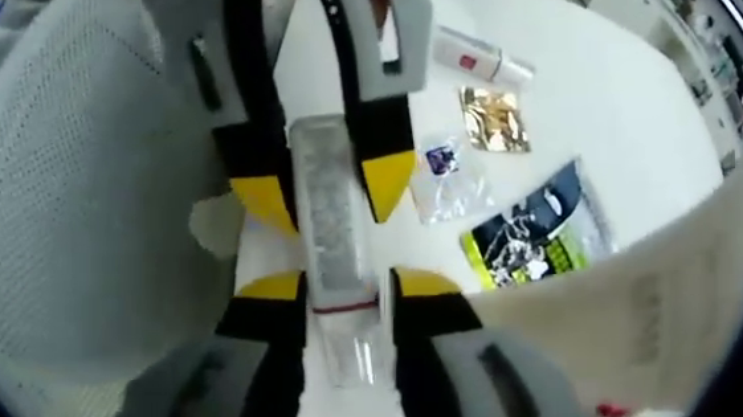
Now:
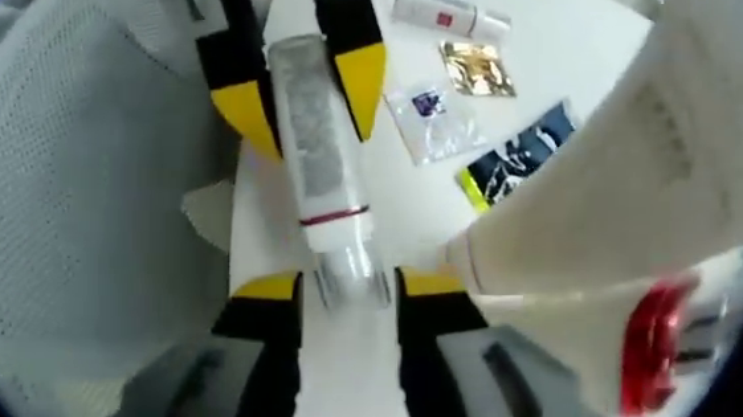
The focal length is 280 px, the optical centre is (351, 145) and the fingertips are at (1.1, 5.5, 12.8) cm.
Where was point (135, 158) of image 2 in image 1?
[143, 178]
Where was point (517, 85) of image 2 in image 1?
[532, 140]
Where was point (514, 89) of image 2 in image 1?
[529, 144]
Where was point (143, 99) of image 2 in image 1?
[152, 119]
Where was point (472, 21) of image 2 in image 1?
[495, 67]
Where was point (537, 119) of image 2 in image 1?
[547, 179]
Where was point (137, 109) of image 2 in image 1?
[145, 129]
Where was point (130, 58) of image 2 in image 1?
[139, 78]
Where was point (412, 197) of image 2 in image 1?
[415, 257]
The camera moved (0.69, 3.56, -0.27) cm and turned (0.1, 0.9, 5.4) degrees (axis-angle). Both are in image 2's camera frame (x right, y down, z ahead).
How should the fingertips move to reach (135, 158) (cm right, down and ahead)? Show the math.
Match in image 1: (143, 178)
Lens distortion: too large to triangulate
Depth ≈ 17.0 cm
Right of the camera ≈ -16.8 cm
Down from the camera ≈ 1.0 cm
From the fingertips = (right, down, depth) - fingertips = (-16.8, 1.0, 17.0) - (1.1, 5.5, 12.8) = (-17.9, -4.5, 4.2) cm
Between the fingers? no
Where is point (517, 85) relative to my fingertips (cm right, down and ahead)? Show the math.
Match in image 1: (532, 140)
Lens distortion: too large to triangulate
Depth ≈ 22.1 cm
Right of the camera ≈ 15.3 cm
Down from the camera ≈ -5.6 cm
From the fingertips = (right, down, depth) - fingertips = (15.3, -5.6, 22.1) - (1.1, 5.5, 12.8) = (14.2, -11.1, 9.3) cm
Between the fingers? no
